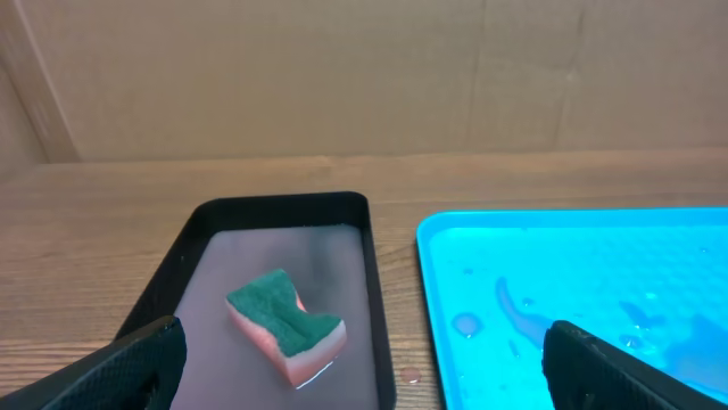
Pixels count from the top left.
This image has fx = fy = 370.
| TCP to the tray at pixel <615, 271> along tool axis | 21.4 cm |
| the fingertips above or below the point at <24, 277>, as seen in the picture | below |
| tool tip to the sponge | 18.2 cm |
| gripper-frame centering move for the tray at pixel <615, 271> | 23.7 cm right / 13.6 cm down |
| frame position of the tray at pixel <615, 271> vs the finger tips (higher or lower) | higher |
